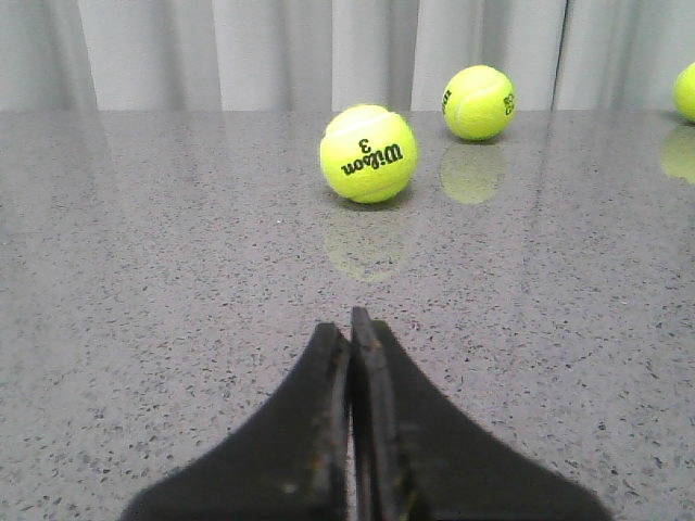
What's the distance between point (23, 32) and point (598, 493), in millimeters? about 753 millimeters
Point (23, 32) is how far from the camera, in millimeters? about 653 millimeters
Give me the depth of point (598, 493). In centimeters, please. about 17.2 centimeters
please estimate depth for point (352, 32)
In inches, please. about 23.5 inches
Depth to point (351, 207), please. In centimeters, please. about 39.0 centimeters
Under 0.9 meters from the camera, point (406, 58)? yes
